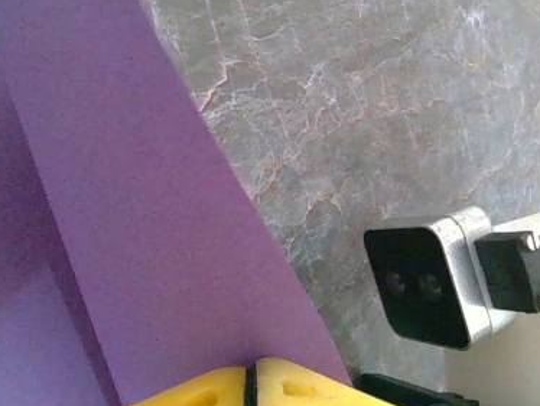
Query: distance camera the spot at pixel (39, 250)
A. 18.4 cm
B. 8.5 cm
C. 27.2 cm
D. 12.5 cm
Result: D.
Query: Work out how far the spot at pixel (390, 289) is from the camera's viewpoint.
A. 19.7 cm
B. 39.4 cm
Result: A.
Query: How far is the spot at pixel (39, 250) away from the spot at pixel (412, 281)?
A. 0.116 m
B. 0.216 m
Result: A.
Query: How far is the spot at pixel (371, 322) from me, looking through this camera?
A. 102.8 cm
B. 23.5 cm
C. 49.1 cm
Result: B.
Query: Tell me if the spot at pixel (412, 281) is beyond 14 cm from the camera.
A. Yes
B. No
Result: A.
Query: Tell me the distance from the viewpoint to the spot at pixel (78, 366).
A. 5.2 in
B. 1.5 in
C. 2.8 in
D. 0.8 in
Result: A.
